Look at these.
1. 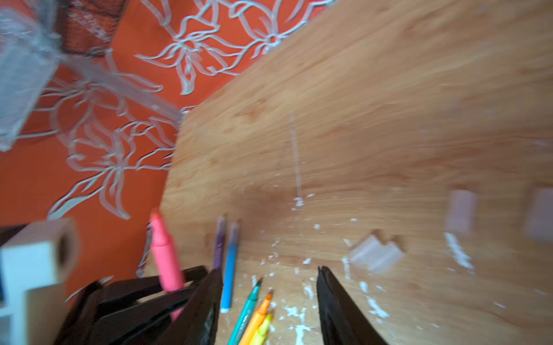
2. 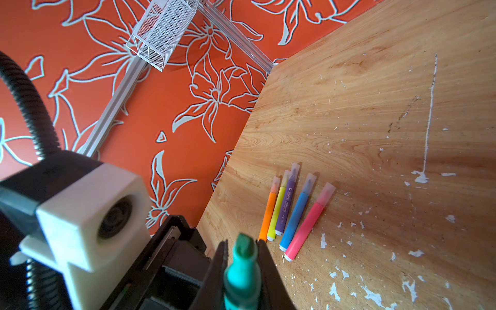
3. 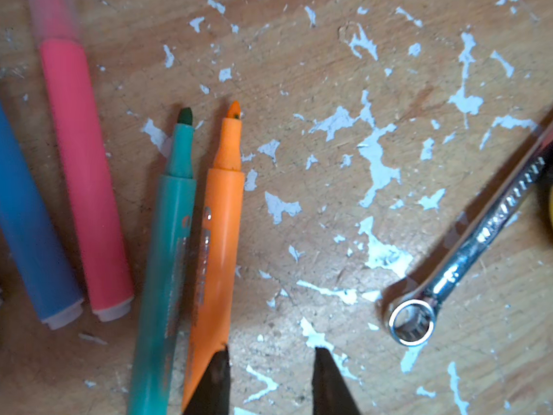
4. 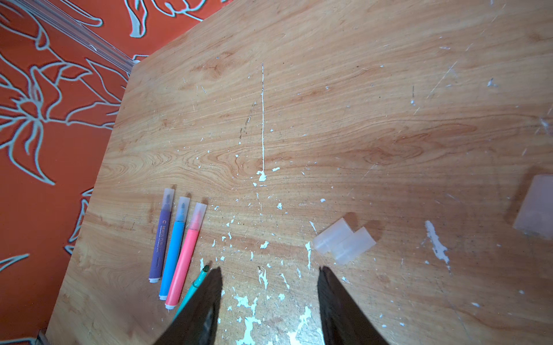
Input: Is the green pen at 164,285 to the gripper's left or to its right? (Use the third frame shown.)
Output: left
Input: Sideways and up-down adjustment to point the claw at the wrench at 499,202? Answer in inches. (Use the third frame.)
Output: It needs 4.3 in right and 0.4 in up.
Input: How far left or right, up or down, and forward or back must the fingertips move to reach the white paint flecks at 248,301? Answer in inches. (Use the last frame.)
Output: To get to the white paint flecks at 248,301: 0.9 in left, 5.2 in down and 2.6 in forward.
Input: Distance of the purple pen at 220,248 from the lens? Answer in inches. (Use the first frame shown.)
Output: Roughly 14.8 in.
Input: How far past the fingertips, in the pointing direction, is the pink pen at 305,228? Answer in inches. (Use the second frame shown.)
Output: About 5.1 in along the axis.
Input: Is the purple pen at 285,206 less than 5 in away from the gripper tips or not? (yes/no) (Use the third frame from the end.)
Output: no
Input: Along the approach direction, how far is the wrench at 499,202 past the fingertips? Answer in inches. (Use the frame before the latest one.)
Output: Something like 2.7 in.
